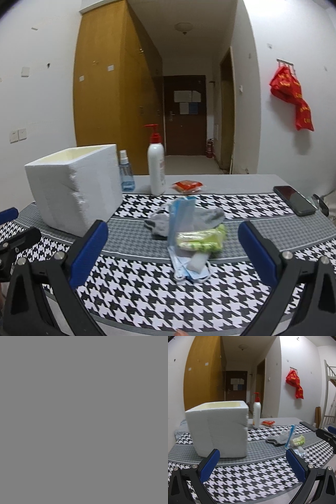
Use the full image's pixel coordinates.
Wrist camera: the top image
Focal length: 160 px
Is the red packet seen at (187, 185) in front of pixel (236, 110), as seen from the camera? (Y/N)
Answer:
Y
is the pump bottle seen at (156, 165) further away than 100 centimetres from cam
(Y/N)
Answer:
N
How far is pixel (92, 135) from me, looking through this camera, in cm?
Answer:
151.7 centimetres
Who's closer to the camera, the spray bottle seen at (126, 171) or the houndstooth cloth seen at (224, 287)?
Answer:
the houndstooth cloth
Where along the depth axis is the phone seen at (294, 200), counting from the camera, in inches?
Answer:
13.3 inches
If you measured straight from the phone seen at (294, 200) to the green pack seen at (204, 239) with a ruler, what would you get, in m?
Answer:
0.325 metres
